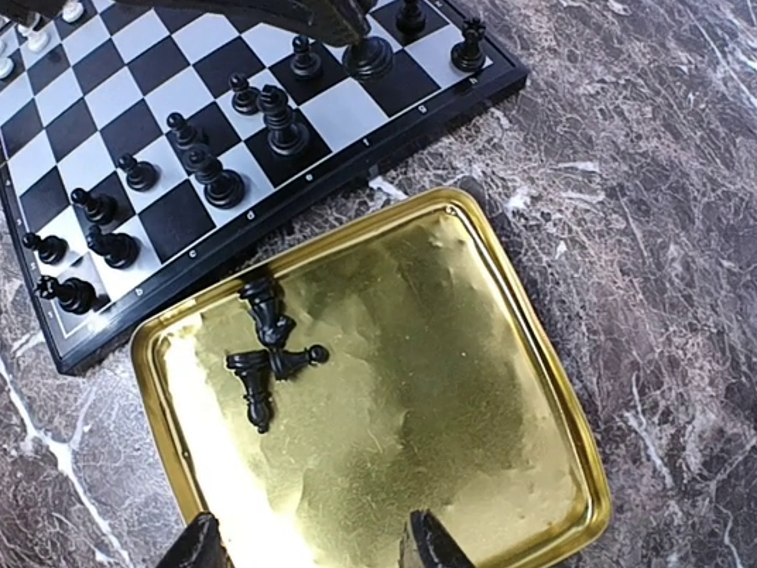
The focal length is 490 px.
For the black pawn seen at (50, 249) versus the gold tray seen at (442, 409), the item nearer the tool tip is the gold tray.
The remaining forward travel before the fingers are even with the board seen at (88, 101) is 0.210 meters.
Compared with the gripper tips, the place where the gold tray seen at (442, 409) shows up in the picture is higher.
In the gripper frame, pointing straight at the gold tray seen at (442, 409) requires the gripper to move down.
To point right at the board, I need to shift 0.133 meters to the left and 0.080 meters up.
